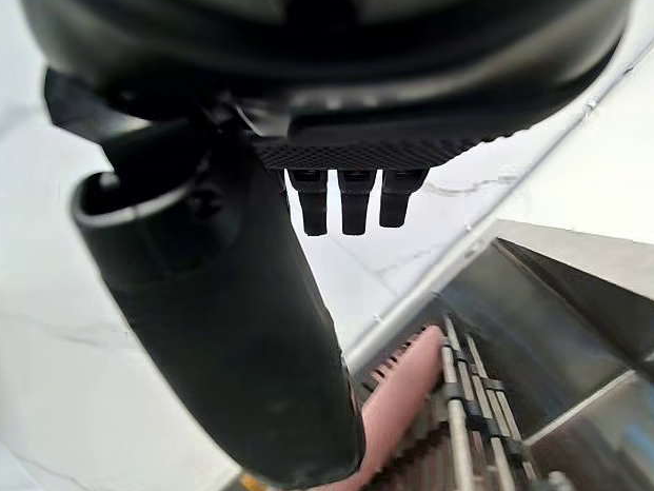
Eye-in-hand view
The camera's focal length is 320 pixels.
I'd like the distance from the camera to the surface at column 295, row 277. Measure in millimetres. 65 mm
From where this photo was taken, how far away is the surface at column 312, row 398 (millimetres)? 71 mm
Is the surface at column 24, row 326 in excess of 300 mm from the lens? yep
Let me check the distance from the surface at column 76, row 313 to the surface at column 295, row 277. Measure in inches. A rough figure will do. 31 in
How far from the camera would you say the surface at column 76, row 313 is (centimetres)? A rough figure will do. 65 cm
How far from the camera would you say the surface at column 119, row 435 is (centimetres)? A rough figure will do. 73 cm
